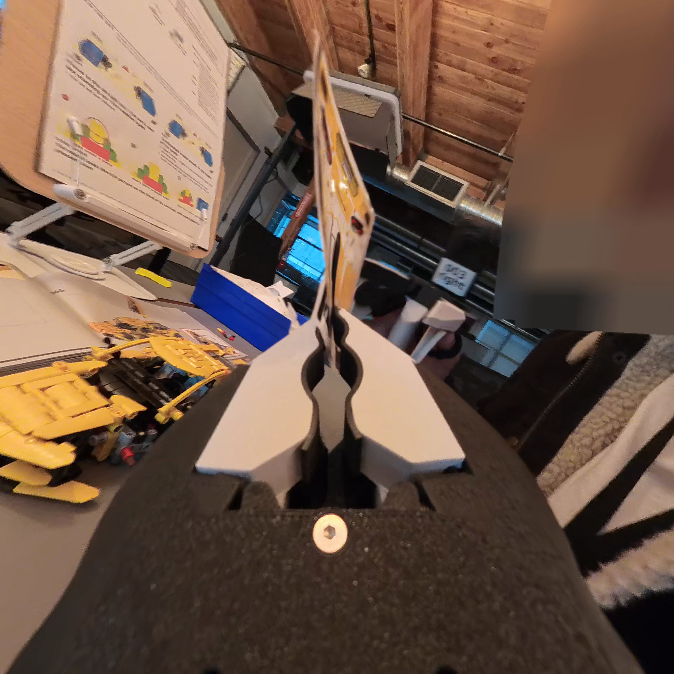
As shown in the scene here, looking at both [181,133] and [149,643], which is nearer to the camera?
[149,643]

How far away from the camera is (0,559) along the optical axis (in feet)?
0.448

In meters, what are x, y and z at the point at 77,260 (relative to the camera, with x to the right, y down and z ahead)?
(-0.467, -0.138, 0.509)

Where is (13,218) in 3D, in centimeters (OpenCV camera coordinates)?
(-234.7, -85.7, 205.2)

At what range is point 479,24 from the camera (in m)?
2.315

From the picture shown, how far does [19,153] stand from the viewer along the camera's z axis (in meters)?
0.318

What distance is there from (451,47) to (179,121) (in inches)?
133.30

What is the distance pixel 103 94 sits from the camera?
0.384 meters

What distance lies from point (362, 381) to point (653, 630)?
178 millimetres

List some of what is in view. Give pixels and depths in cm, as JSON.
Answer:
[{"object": "blue bin", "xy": [240, 306], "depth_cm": 67.1}, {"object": "open booklet", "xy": [36, 321], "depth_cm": 27.6}, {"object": "instruction board", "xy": [127, 109], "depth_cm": 41.7}, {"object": "yellow sticker sheet", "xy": [341, 189], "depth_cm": 11.3}, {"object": "partly built yellow lego car", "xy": [73, 397], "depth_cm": 19.4}, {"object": "grey table", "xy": [44, 547], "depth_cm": 14.9}]

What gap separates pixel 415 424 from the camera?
0.245 feet

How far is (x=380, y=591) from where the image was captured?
4.3cm

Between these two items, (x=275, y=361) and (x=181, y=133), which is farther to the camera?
(x=181, y=133)

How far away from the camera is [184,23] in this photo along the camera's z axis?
0.492m

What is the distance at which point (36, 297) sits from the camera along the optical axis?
0.995ft

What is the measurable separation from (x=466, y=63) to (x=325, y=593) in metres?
3.894

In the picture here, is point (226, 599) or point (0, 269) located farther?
point (0, 269)

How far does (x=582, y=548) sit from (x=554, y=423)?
10.6cm
